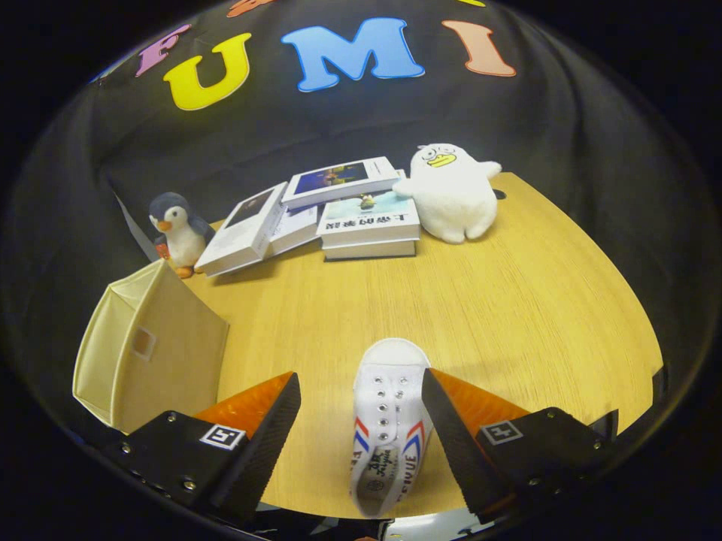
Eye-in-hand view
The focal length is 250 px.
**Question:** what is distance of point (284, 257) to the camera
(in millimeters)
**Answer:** 469 mm.

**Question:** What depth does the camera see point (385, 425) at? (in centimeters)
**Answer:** 17.9 cm.

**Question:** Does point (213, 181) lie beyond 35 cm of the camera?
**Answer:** Yes.

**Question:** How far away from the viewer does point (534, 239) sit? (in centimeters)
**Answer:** 35.1 cm.

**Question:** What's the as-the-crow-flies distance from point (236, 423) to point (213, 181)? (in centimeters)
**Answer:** 87.1 cm.

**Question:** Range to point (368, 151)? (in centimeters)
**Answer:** 64.5 cm.

